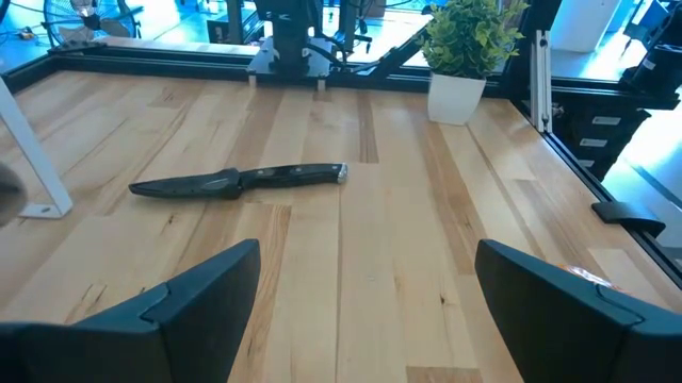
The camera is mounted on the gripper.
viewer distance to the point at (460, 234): 30.6 centimetres
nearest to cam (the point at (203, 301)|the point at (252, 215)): the point at (203, 301)
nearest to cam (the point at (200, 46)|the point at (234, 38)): the point at (200, 46)
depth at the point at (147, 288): 24.2 centimetres
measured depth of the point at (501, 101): 55.4 centimetres
